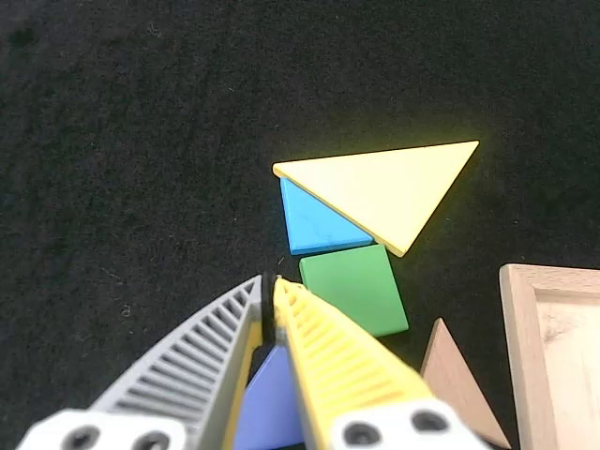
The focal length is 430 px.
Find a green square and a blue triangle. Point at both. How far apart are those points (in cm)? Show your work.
Green square: pixel (354, 289), depth ~ 16.7 cm
Blue triangle: pixel (315, 226), depth ~ 17.8 cm
Offset in the image plane ~ 2.8 cm
Depth offset = 17.8 - 16.7 = 1.1 cm
Total distance = sqrt(offset in the image plane**2 + depth offset**2) = sqrt(2.8**2 + 1.1**2) = 3.0 cm
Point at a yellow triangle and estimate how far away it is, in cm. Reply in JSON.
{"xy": [380, 187], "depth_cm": 18.6}
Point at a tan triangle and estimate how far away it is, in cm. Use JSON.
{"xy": [459, 380], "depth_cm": 15.6}
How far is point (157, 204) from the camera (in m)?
0.188
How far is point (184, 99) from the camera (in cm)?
21.1
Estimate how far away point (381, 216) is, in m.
0.181
